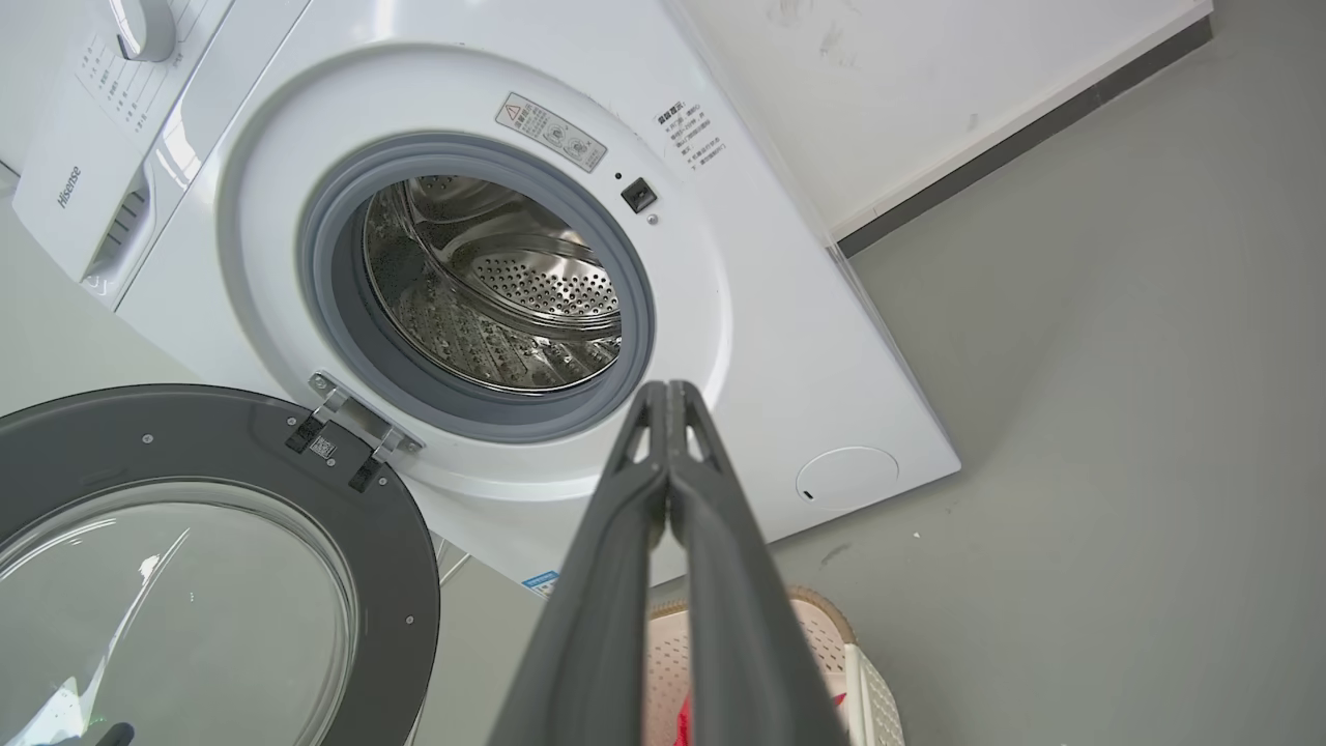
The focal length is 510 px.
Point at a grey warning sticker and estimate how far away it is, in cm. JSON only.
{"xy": [551, 133], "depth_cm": 39.4}
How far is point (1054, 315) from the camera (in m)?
0.66
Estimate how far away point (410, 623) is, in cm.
54.9
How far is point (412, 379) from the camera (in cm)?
58.9
